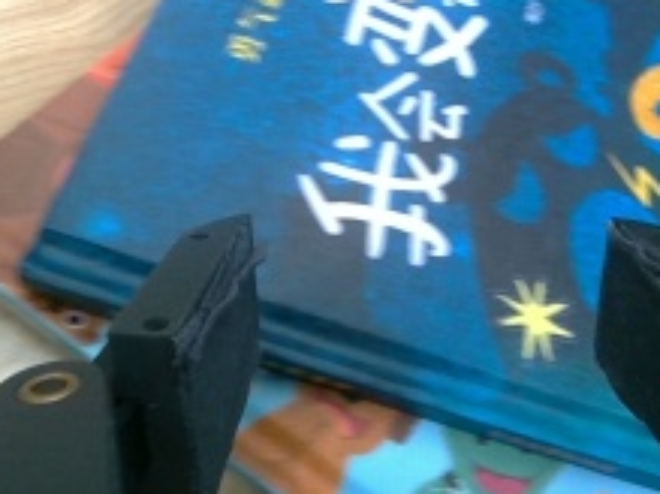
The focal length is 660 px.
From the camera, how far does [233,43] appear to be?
152 mm

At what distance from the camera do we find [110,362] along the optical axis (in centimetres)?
7.2

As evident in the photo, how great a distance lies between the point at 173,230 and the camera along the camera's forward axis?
13.0 centimetres

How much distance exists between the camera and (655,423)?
0.283 feet

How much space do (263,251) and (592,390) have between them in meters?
0.075

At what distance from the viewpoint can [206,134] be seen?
5.54 inches

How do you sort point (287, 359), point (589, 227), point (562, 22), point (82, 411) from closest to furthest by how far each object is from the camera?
point (82, 411), point (287, 359), point (589, 227), point (562, 22)

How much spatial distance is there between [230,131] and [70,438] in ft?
0.298

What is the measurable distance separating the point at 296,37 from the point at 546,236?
0.076 metres

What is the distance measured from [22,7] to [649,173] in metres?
0.171

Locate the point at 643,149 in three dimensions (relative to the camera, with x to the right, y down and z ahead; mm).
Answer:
(83, -26, 169)

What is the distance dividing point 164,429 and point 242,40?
10.5 centimetres

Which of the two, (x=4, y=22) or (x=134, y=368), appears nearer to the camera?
(x=134, y=368)

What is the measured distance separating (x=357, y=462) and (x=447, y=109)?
8.5 centimetres

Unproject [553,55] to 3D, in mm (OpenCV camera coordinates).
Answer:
(61, -52, 176)

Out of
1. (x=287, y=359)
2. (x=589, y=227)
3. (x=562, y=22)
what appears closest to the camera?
(x=287, y=359)

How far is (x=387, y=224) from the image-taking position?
141mm

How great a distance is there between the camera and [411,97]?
0.517 feet

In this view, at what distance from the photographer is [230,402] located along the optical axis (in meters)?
0.086

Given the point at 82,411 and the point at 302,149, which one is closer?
the point at 82,411

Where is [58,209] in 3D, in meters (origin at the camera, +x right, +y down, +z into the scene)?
(-0.051, -0.007, 0.127)

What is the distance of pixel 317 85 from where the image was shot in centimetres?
15.3

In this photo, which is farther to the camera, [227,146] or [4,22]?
[4,22]
